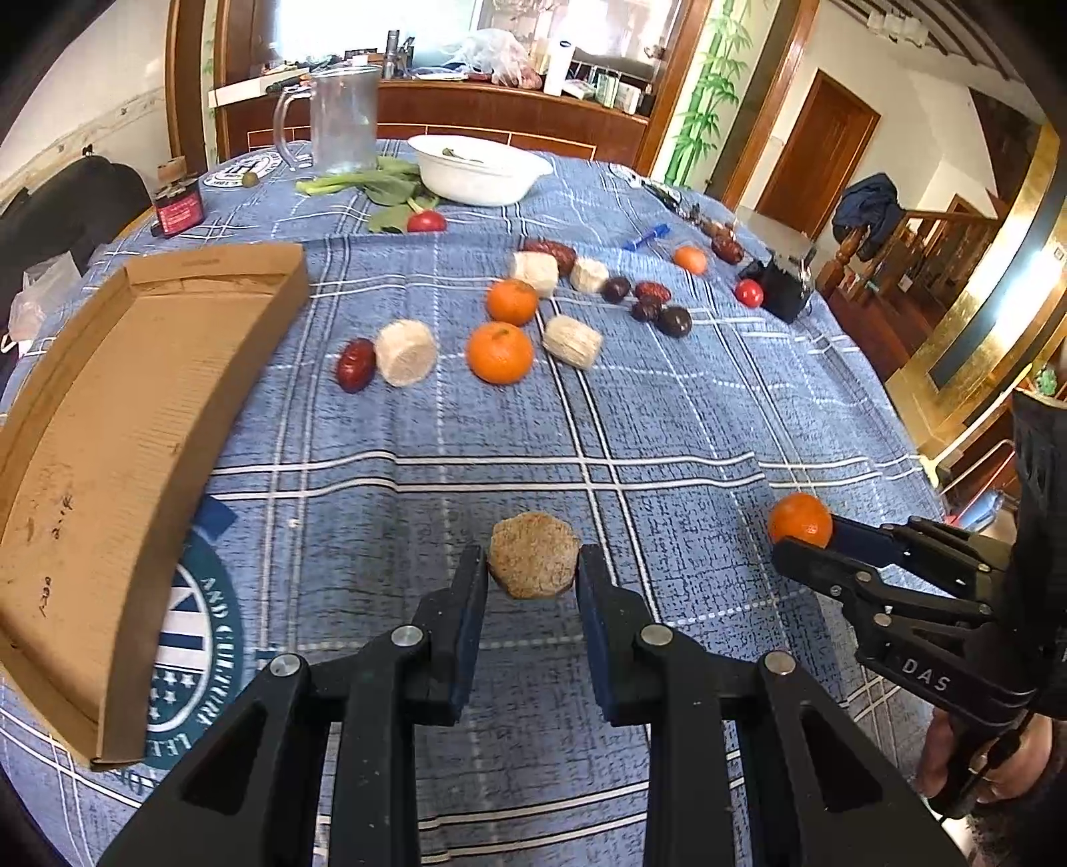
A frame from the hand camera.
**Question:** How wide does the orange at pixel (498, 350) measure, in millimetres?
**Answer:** My estimate is 36 mm.

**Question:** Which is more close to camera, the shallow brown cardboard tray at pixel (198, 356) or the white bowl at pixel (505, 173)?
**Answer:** Going with the shallow brown cardboard tray.

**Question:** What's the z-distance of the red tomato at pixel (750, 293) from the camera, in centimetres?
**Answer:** About 34 cm.

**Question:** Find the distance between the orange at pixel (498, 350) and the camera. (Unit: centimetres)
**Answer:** Close to 21 cm.

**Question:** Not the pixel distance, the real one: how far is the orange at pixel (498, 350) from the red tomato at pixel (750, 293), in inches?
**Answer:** They're about 11 in apart.

